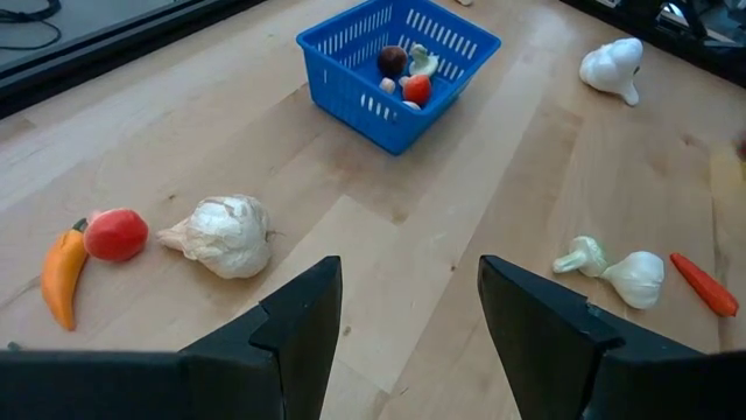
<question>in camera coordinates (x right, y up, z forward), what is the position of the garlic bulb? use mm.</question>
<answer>(-73, -10, 186)</answer>
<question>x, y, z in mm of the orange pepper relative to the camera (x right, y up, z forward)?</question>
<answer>(-157, -30, 187)</answer>
